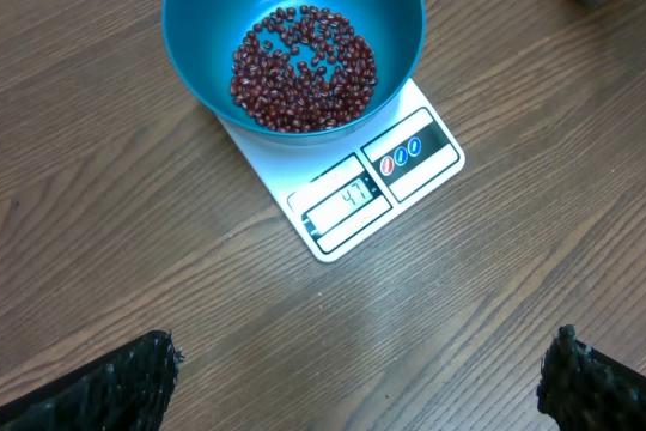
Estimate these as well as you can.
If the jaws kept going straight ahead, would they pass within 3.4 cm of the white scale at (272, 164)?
no
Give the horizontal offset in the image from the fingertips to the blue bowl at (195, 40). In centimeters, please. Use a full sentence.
The lateral shift required before the jaws line up with the blue bowl at (195, 40) is 11.8 cm left.
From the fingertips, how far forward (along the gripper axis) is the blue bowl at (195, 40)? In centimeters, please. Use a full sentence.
The axial distance from the jaws to the blue bowl at (195, 40) is 22.1 cm.
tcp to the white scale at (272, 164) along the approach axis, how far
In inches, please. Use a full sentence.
The approach-axis offset between the TCP and the white scale at (272, 164) is 8.9 in.
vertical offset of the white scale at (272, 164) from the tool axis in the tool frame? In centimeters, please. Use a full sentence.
The up/down move of the end effector in its own frame that lines it up with the white scale at (272, 164) is 2.7 cm down.
